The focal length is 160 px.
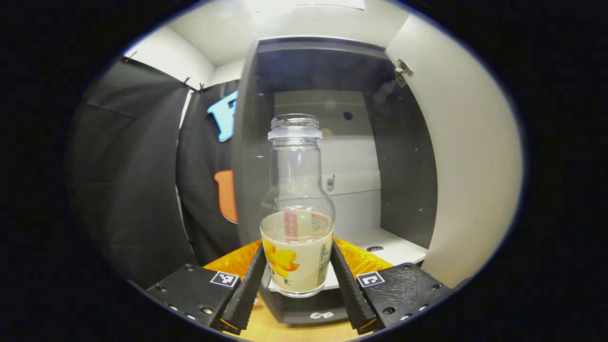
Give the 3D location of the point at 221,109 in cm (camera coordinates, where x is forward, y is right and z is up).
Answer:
(75.9, -49.6, 44.0)

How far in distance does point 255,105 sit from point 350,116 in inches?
14.85

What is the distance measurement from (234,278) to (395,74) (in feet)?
1.645

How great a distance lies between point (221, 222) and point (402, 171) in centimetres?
77.7

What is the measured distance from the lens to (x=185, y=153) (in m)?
0.682

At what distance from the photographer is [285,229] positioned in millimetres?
94

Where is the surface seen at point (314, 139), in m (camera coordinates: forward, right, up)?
(0.106, 0.009, 0.026)

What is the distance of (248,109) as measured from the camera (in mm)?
219

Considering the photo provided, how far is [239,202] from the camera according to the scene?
184mm

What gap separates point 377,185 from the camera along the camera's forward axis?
0.475m

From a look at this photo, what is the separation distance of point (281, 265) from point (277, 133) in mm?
112

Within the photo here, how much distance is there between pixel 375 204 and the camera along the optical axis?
472 mm

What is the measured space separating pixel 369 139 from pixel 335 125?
0.140 metres

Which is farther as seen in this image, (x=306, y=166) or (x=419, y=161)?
(x=419, y=161)

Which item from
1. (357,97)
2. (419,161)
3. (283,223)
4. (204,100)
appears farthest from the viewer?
(204,100)

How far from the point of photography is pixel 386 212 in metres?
0.435

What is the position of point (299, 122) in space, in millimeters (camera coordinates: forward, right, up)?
(101, -2, 40)

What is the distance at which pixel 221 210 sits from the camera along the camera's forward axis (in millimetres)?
640

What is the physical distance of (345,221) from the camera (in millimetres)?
469

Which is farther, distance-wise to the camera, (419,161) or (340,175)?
(340,175)

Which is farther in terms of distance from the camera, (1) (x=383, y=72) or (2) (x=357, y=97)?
(2) (x=357, y=97)

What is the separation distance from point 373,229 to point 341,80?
606mm

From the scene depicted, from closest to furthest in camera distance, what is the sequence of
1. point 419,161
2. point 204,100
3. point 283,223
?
point 283,223, point 419,161, point 204,100
